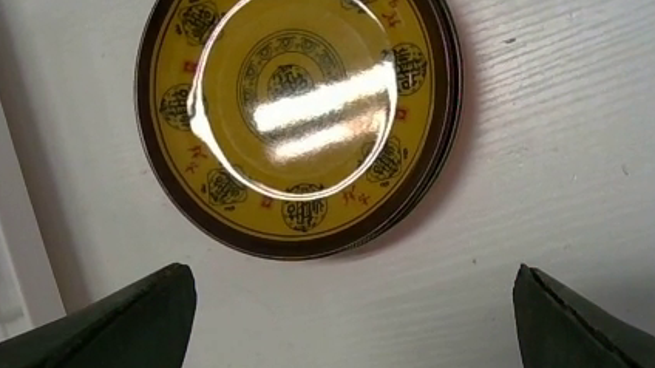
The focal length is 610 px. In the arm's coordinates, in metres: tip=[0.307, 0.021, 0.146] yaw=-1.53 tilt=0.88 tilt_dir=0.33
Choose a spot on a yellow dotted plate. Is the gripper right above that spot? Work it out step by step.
Yellow dotted plate: at (302, 50)
Going straight down, the gripper lands at: (460, 234)
Error right in the picture ≈ -0.072 m
Error up in the picture ≈ 0.083 m
Picture right, in the arm's axes = (cos(yaw), sin(yaw)) = (cos(-1.53), sin(-1.53)) = (0.041, -0.999)
Picture up, in the arm's axes = (-sin(yaw), cos(yaw)) = (0.999, 0.041)
Move = error right × picture right + error up × picture up = -0.072 × (0.041, -0.999) + 0.083 × (0.999, 0.041) = (0.080, 0.075) m
Goal = tip + move = (0.307, 0.021) + (0.080, 0.075) = (0.387, 0.096) m
Distance to move = √(0.080² + 0.075²) = 0.110 m
Lined up (within 0.02 m)? 0.110 ≥ 0.02, so no
